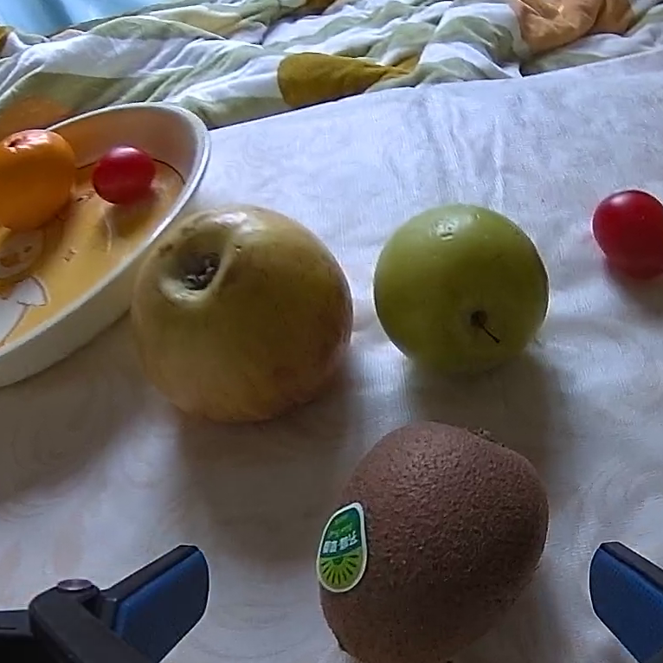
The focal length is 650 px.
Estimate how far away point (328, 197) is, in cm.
27.5
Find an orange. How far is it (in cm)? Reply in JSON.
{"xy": [26, 177], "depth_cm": 26.9}
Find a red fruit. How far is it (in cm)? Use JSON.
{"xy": [632, 228], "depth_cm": 21.1}
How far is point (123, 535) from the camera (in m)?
0.190
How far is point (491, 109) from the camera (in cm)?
30.2
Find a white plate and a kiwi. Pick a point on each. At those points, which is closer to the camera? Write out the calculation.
White plate: pixel (170, 134), depth ≈ 29.1 cm
Kiwi: pixel (453, 510), depth ≈ 13.8 cm
Compare the depths: 13.8 < 29.1
Answer: kiwi
